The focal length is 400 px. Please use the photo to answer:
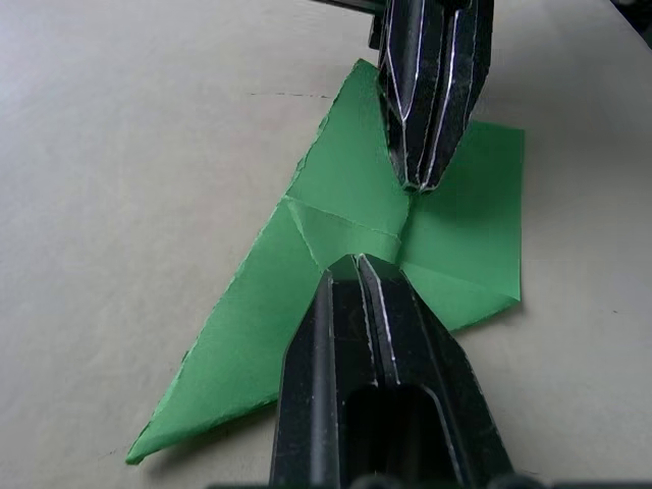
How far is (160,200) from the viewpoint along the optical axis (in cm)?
11.8

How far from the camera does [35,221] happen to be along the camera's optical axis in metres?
0.110

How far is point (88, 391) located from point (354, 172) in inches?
3.48

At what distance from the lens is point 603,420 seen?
0.089 m

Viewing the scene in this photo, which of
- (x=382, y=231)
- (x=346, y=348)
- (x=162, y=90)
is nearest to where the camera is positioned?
(x=346, y=348)

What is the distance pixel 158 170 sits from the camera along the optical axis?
12.5 centimetres

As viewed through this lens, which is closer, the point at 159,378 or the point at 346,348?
the point at 346,348

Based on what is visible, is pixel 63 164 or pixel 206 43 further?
pixel 206 43

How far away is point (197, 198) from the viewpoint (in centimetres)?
11.9

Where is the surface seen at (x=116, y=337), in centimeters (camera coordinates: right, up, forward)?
(-4.8, -2.2, 9.2)

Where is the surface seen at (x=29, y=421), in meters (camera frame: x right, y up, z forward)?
(-0.060, -0.036, 0.080)

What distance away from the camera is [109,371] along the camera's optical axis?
8.7cm

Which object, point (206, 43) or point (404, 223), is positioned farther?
point (206, 43)

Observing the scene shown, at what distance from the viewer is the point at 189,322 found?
9.4cm

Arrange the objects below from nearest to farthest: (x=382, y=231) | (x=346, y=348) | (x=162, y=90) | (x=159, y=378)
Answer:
(x=346, y=348) → (x=159, y=378) → (x=382, y=231) → (x=162, y=90)

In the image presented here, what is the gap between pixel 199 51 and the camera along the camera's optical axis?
16.8cm

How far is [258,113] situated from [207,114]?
18 millimetres

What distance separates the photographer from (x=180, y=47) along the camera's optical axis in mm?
169

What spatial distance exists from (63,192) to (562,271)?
14.6 centimetres

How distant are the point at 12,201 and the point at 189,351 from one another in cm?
7.9

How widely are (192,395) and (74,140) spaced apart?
102 millimetres

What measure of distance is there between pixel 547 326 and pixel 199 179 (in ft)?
0.347

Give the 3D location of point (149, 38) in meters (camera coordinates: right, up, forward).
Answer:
(-0.077, 0.089, 0.172)
